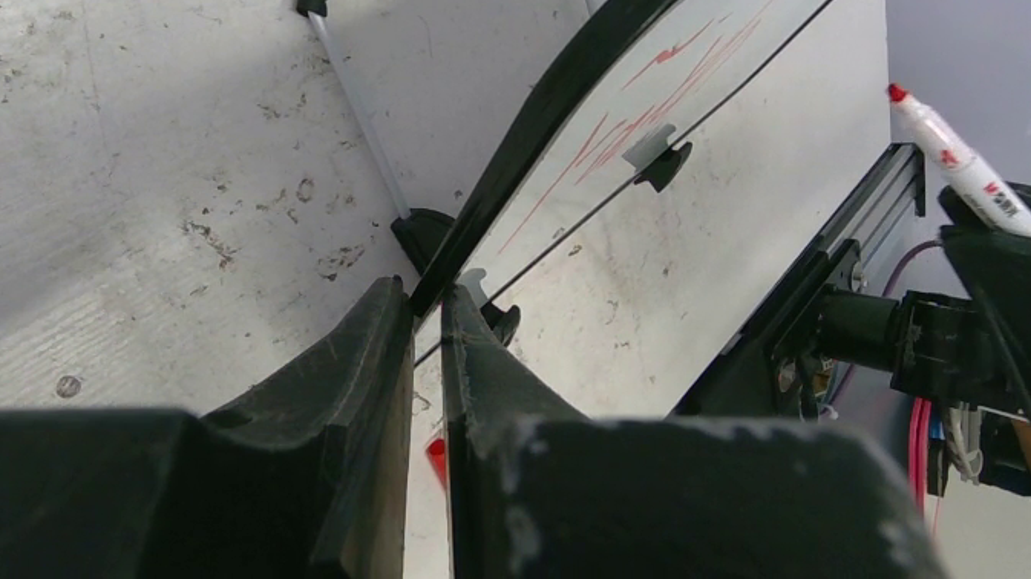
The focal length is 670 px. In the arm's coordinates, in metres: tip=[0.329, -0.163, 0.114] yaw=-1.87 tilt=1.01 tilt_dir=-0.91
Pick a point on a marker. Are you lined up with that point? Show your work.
Marker: at (976, 181)
Spot straight below the gripper: (228, 241)
Offset right in the image ≈ 0.139 m
Offset up in the image ≈ 0.024 m
Image right, in the arm's axes = (cos(yaw), sin(yaw)) = (cos(-1.87), sin(-1.87)) = (-0.295, -0.956)
Image up, in the arm's axes = (-sin(yaw), cos(yaw)) = (0.956, -0.295)
Move = offset right · image right + offset up · image up = 0.139 · (-0.295, -0.956) + 0.024 · (0.956, -0.295) = (-0.018, -0.140) m
Target = tip + move = (0.329, -0.163) + (-0.018, -0.140) = (0.311, -0.303) m
Length of the move = √((-0.018)² + (-0.140)²) = 0.141 m
Lined up (within 0.02 m)? 0.141 ≥ 0.02, so no
